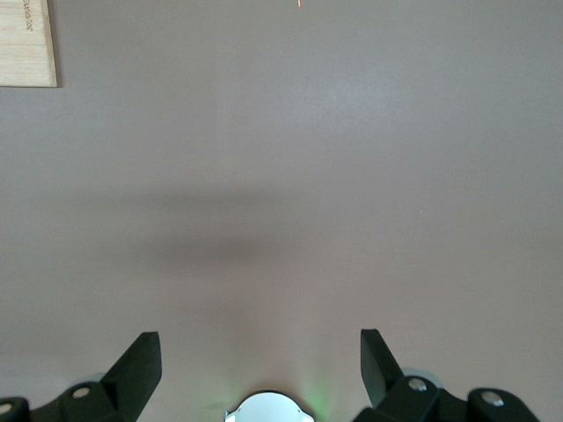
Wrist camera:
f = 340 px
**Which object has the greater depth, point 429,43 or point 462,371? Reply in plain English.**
Comparing how far point 429,43 and point 462,371 are from the camera, the farther is point 462,371.

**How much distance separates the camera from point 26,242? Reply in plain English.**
Point 26,242 appears at a camera distance of 645 mm.

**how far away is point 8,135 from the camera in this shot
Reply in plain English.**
The distance between the lens and point 8,135 is 601 mm.

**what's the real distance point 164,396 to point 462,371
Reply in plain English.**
The Euclidean distance from point 164,396 to point 462,371 measures 625 mm.

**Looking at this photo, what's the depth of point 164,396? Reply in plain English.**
The depth of point 164,396 is 717 mm.

